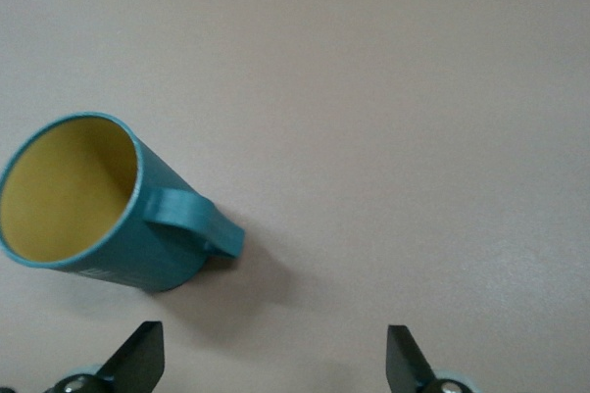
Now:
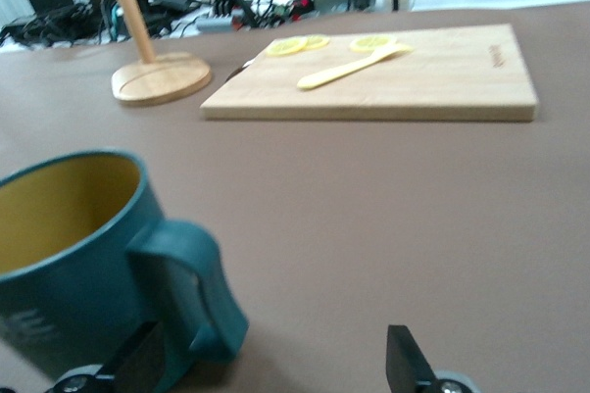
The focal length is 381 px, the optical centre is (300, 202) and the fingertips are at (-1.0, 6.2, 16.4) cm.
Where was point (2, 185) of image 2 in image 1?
[11, 166]
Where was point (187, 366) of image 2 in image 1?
[204, 259]
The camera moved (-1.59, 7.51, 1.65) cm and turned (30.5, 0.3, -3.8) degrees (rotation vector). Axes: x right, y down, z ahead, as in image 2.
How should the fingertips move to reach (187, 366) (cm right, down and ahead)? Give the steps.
Match in image 1: (204, 259)
Lens distortion: small
With the camera's turn undone = (204, 259) rotated by (-30.5, -0.3, 3.8) degrees = (163, 501)
Parallax in y = 501 − 366 = 135 px
Pixels from centre = 501 − 202 = 299 px
Depth = (focal length × move down − pixels from centre × move ahead) ÷ parallax = (381 × 7.51 − 299 × 1.65) ÷ 135 = (2861.31 − 493.35) ÷ 135 = 2367.96 ÷ 135 = 17.5 cm
Right of the camera = (x − centre x) × depth ÷ focal length = (187 − 300) × 17.5 ÷ 381 = -5.2 cm
Down from the camera = (y − centre y) × depth ÷ focal length = (366 − 202) × 17.5 ÷ 381 = 7.5 cm
From the fingertips = (right, down, depth) − fingertips = (-5.2, 7.5, 17.5) − (-1.0, 6.2, 16.4) = (-4.2, 1.3, 1.1) cm
Between the fingers? maybe
